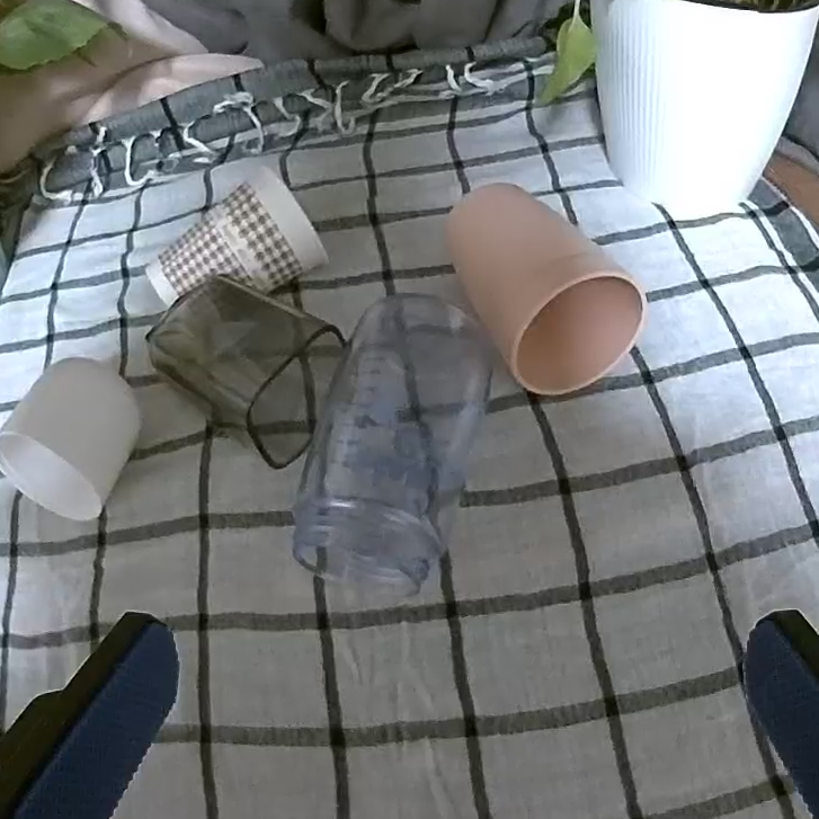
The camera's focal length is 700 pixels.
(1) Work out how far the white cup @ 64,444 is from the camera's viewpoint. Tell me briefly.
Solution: In this image, the depth of the white cup @ 64,444 is roughly 11.5 in.
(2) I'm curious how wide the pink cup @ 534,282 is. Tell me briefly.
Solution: The span of the pink cup @ 534,282 from edge to edge is 2.6 in.
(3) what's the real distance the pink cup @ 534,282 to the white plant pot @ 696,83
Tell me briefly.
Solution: distance from the pink cup @ 534,282 to the white plant pot @ 696,83 is roughly 6.4 in
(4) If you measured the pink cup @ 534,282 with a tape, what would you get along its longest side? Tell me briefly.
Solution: The maximum extent of the pink cup @ 534,282 is roughly 4.7 in.
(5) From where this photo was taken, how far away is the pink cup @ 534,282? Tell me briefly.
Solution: From the viewpoint of this photo, the pink cup @ 534,282 is 12.3 in away.
